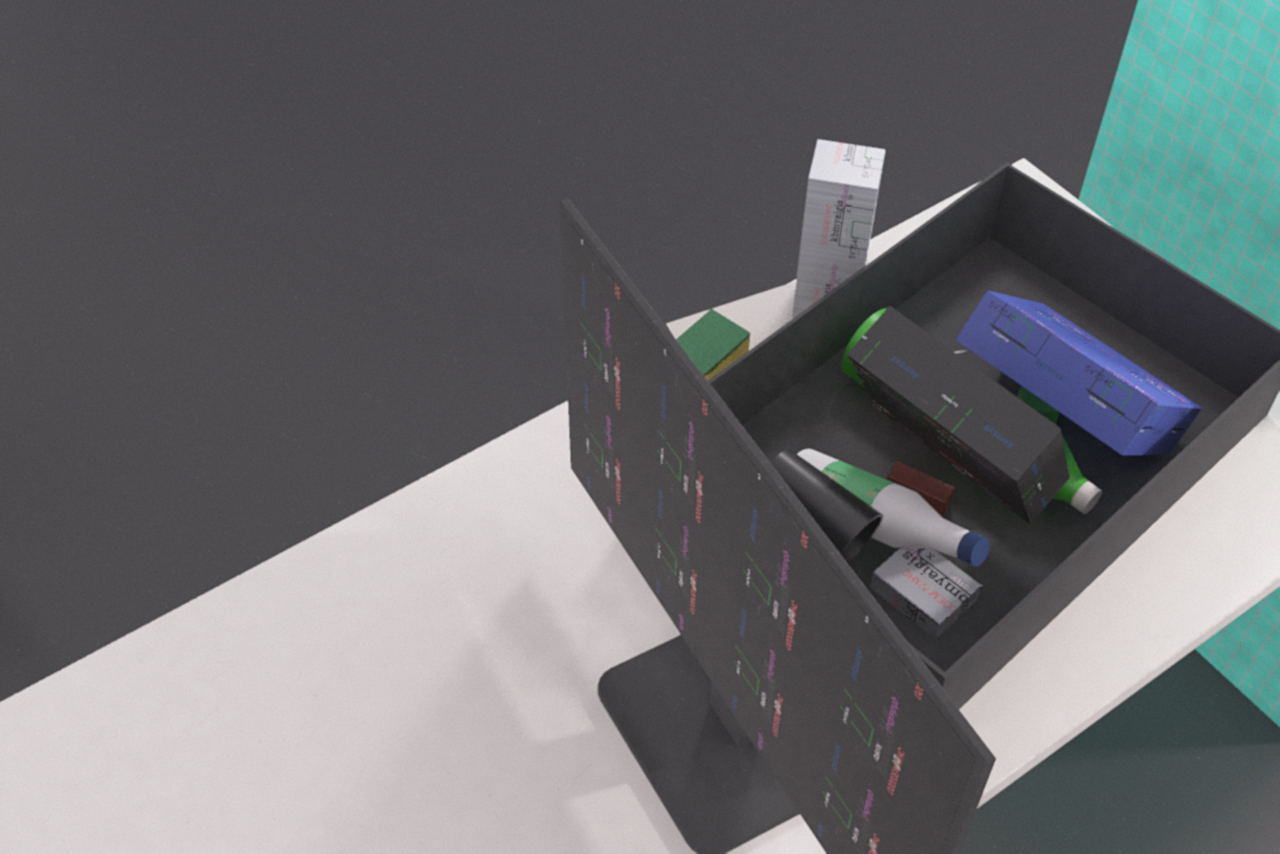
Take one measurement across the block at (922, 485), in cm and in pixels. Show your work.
True size ≈ 7.2 cm
Edges: (893, 466), (950, 503)
Size in the image = sqrt((950 - 893)^2 + (503 - 466)^2) = 68 px
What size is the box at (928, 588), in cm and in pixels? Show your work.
True size ≈ 9.2 cm
Edges: (889, 558), (961, 614)
Size in the image = sqrt((961 - 889)^2 + (614 - 558)^2) = 91 px
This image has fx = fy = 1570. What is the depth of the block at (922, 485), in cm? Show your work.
Distance = focal length * true size / size in the image = 1570 * 7.2 / 68 = 166.2 cm
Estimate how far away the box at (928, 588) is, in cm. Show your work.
Distance = focal length * true size / size in the image = 1570 * 9.2 / 91 = 158.7 cm
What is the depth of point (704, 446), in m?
1.25
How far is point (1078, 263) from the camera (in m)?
1.87
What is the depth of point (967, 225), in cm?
188.8
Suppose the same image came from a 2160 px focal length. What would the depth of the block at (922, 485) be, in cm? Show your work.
Distance = focal length * true size / size in the image = 2160 * 7.2 / 68 = 228.7 cm
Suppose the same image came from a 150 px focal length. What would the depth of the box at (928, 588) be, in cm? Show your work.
Distance = focal length * true size / size in the image = 150 * 9.2 / 91 = 15.2 cm
